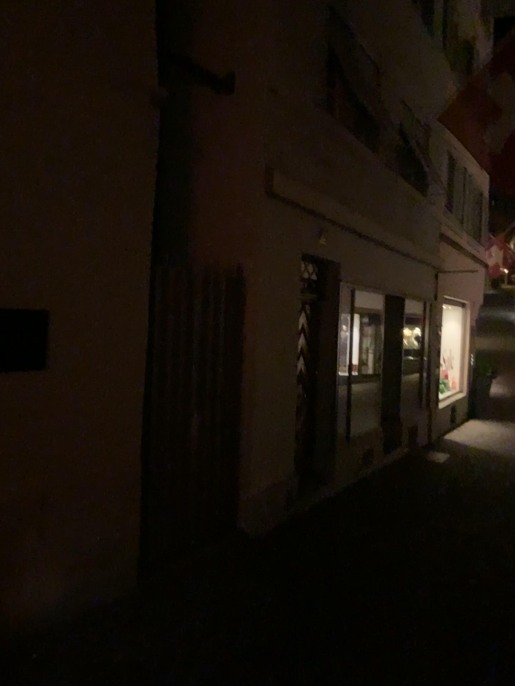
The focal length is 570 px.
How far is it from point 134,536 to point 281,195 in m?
2.83

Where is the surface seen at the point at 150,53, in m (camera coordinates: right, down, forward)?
(-0.63, -1.68, 3.41)

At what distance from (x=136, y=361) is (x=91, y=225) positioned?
87 centimetres

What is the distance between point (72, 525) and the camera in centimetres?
314

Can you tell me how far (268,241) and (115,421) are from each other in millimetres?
2065

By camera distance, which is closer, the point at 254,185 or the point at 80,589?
the point at 80,589

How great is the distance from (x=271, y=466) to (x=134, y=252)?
2374 millimetres

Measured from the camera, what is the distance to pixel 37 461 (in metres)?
2.93

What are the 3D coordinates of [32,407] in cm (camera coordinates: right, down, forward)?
(-113, 36, 288)

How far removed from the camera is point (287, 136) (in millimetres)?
4711

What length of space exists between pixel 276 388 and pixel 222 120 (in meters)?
2.28

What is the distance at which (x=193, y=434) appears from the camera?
13.6 feet

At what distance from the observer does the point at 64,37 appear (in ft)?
9.43

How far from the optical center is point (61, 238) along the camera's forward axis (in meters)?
2.95

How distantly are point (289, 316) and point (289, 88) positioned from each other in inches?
74.0

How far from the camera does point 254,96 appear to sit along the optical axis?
4645 mm

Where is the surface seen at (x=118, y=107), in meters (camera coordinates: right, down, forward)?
(-0.78, -1.28, 3.22)

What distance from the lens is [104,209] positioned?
126 inches

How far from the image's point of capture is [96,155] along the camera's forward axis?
3.11 metres
